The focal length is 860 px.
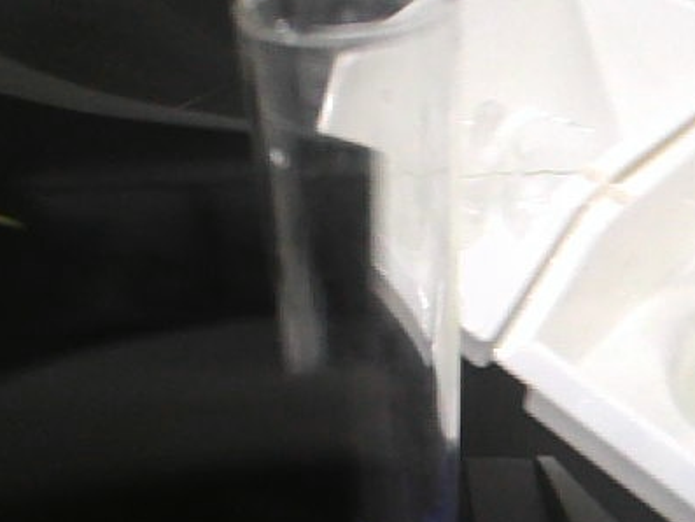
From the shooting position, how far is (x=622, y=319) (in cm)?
44.9

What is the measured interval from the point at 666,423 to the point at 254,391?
1.337ft

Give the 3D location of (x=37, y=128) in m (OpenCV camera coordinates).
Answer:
(-0.042, -0.018, 0.122)

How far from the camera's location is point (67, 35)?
0.68 meters

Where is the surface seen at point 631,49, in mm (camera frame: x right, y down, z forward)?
(169, -126, 518)

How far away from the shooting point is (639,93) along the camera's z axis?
0.52 metres

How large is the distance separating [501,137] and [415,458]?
0.47m

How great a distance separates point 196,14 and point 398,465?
0.67m

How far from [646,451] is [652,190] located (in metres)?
0.12

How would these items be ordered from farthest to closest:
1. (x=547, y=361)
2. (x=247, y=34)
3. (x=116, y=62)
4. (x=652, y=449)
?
(x=116, y=62) → (x=547, y=361) → (x=652, y=449) → (x=247, y=34)

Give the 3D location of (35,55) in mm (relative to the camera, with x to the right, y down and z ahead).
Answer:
(-230, -152, 662)

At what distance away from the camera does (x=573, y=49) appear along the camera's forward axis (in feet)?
1.79

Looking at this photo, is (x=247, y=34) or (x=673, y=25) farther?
(x=673, y=25)

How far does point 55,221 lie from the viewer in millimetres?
126

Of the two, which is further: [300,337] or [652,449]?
[652,449]

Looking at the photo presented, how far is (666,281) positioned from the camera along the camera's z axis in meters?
0.46

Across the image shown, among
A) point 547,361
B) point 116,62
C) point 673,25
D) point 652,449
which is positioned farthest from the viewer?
point 116,62

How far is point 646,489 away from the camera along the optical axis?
34.9cm

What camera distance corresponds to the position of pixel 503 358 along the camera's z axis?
0.38 m

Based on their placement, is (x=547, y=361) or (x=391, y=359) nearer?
(x=391, y=359)

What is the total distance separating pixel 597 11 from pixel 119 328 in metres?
0.47

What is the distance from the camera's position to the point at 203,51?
0.67 m

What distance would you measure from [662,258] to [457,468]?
0.38 metres
